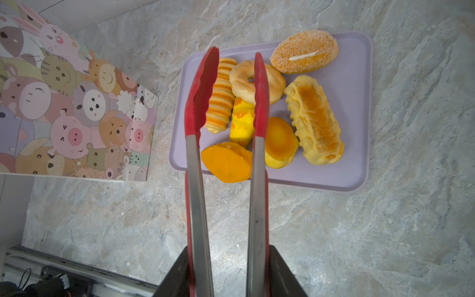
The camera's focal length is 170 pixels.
the yellow roll near (241, 120) distance along gripper axis: 248 mm
EE-frame vertical error the tray near (357, 108): 35 mm up
end effector lateral offset to the yellow roll near (241, 120): 27 mm right
